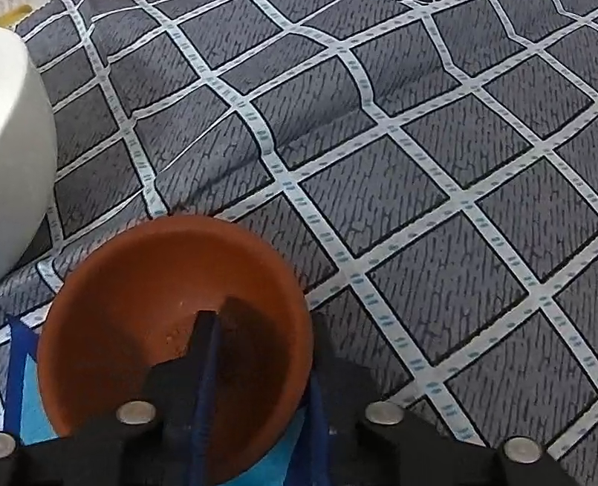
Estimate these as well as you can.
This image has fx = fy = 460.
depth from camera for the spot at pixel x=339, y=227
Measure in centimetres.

14.2 cm.

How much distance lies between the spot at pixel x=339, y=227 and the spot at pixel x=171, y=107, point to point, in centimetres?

9.0 cm.

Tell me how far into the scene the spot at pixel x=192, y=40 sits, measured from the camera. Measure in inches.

7.4 in.

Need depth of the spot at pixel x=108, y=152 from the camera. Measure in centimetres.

17.2 cm.

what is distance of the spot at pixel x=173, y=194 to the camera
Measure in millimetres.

147 mm.

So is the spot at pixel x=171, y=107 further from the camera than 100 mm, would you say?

Yep.

